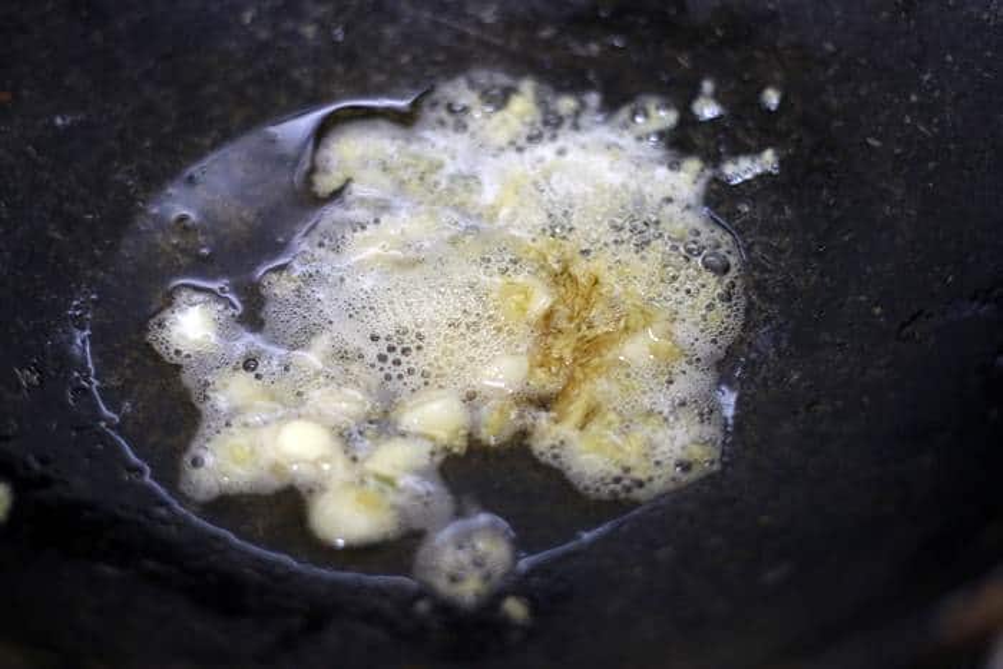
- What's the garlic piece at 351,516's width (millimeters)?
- 11mm
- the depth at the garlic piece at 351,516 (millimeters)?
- 320mm
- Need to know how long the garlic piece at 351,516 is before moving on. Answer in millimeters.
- 17mm
